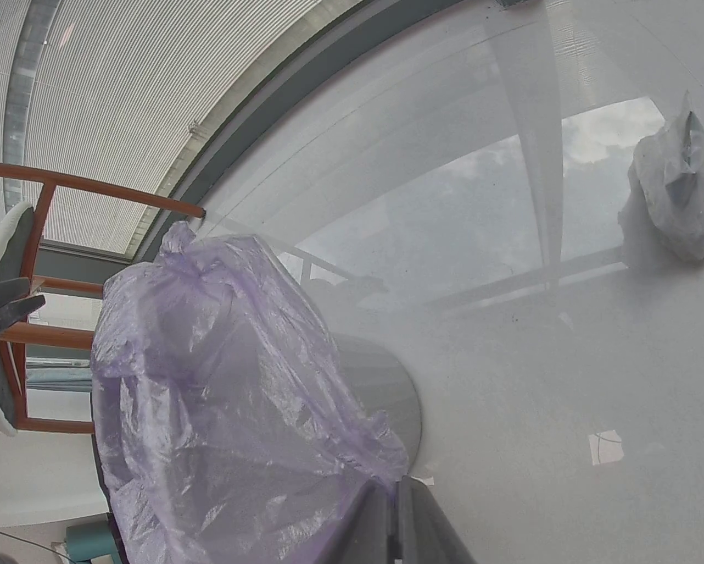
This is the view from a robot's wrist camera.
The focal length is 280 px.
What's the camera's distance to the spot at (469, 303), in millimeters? 251 mm.
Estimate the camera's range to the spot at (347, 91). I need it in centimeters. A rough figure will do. 44 cm.
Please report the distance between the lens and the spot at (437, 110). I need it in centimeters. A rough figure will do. 32 cm.
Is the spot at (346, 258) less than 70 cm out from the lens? Yes.
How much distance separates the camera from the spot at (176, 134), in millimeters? 637 mm.
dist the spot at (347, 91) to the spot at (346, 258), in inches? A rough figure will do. 12 in.
